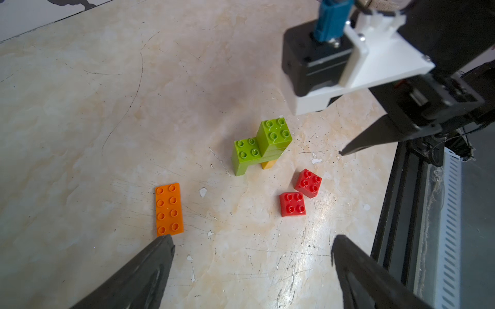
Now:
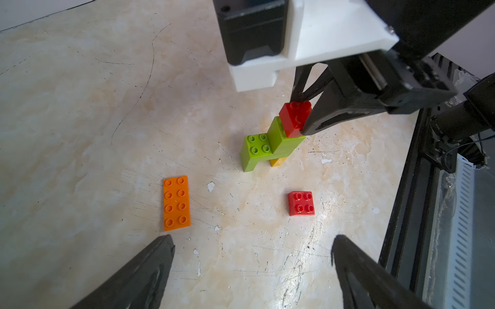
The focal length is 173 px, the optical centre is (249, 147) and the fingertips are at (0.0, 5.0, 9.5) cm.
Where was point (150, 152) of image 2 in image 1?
[142, 161]
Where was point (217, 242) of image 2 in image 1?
[211, 247]
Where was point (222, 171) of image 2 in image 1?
[214, 176]
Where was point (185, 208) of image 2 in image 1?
[177, 215]
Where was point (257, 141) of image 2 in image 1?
[246, 145]
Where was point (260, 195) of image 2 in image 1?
[252, 198]
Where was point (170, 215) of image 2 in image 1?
[162, 222]
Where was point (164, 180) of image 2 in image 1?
[155, 189]
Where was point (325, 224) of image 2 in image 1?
[317, 223]
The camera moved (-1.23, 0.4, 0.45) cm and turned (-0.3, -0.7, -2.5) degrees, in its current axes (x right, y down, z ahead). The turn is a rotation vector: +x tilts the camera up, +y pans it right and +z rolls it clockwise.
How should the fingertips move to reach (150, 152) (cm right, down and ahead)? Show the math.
In image 1: (142, 161)
Lens distortion: small
Without the rotation = (142, 161) rotated by (0.3, 0.7, 2.5) degrees = (144, 155)
Parallax in x = 144 - 150 = -6 px, too small to triangulate
Depth by eye: about 26.2 cm
Right of the camera = (x - centre x) * depth / focal length = (150 - 249) * 26.2 / 173 = -15.0 cm
Down from the camera = (y - centre y) * depth / focal length = (152 - 147) * 26.2 / 173 = 0.8 cm
From the fingertips = (right, down, depth) - fingertips = (-15.0, 0.8, 26.2) - (0.0, 5.0, 9.5) = (-15.0, -4.2, 16.7) cm
Is that point where the fingertips would close? no
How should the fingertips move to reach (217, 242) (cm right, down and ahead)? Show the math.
In image 1: (211, 247)
Lens distortion: small
Without the rotation = (211, 247) rotated by (0.3, 0.7, 2.5) degrees = (209, 244)
Parallax in x = 209 - 217 = -8 px, too small to triangulate
Depth by eye: about 23.0 cm
Right of the camera: about -4.2 cm
Down from the camera: about 11.9 cm
From the fingertips = (right, down, depth) - fingertips = (-4.2, 11.9, 23.0) - (0.0, 5.0, 9.5) = (-4.2, 6.9, 13.5) cm
Is that point where the fingertips would close? no
